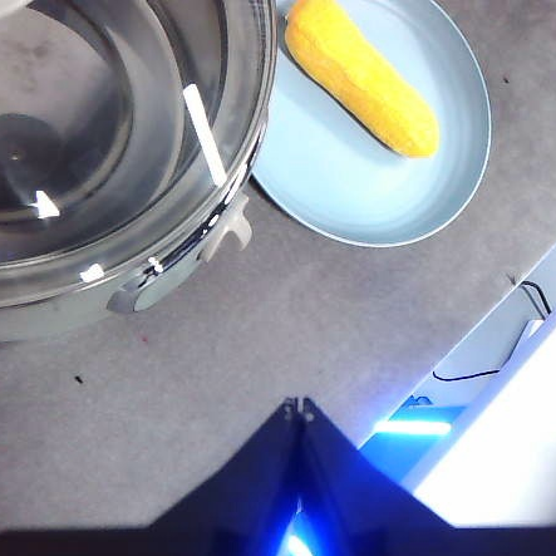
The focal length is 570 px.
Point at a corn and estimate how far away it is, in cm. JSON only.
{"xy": [326, 43], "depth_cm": 36.5}
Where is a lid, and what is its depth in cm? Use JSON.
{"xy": [44, 193], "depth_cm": 31.4}
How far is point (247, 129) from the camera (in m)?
0.237
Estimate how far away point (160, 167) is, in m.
0.304
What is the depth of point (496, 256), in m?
0.427
